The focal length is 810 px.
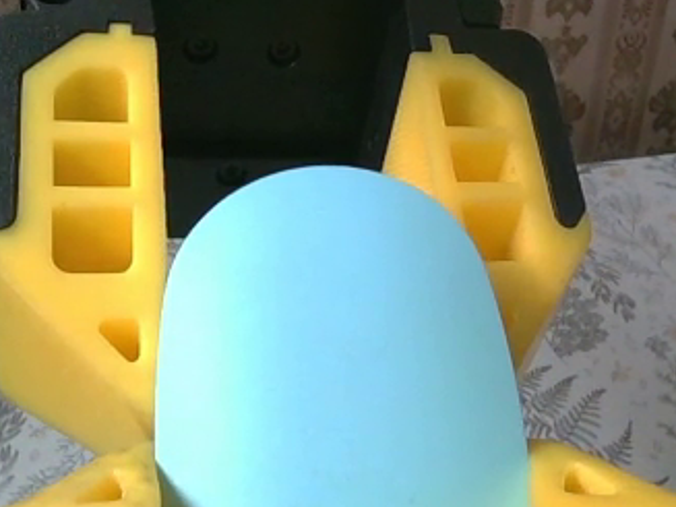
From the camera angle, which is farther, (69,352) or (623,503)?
(69,352)

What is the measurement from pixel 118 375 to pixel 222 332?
20 millimetres

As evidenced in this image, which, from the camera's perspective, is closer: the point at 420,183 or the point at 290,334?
the point at 290,334

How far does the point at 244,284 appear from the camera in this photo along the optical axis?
0.092 m

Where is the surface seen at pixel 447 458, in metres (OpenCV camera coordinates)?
(0.011, 0.020, 0.083)

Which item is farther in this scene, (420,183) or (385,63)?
(385,63)

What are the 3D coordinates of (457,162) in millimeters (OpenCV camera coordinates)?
(19, -15, 130)

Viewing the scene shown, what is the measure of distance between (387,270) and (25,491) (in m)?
0.455

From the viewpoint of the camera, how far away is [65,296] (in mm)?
103

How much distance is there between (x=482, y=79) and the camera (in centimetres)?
13.3

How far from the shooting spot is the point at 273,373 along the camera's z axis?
0.086 m

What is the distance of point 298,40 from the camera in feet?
0.507

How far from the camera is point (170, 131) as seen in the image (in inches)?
6.40

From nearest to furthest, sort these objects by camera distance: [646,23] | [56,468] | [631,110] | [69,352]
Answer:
[69,352]
[56,468]
[646,23]
[631,110]

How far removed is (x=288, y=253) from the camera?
0.309ft

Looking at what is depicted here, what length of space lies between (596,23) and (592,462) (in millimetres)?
762

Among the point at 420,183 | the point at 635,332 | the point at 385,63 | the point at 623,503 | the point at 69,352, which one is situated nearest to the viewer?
the point at 623,503

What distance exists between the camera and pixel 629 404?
533 mm

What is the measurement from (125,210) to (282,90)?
61 millimetres

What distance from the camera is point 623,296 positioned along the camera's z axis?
0.618 metres

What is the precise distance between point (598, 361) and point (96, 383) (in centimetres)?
51.2

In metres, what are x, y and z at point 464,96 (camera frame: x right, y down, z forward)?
(0.021, -0.026, 0.134)

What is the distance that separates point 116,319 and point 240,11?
2.79 inches
